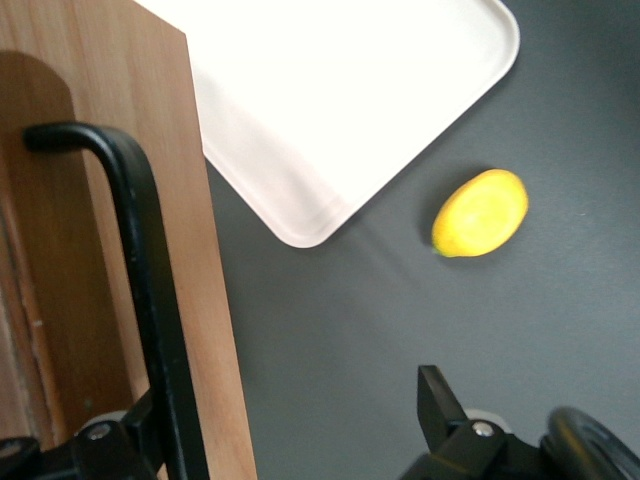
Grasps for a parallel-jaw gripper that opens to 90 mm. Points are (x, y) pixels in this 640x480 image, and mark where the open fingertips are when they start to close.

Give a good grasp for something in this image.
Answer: [[443, 184], [505, 246]]

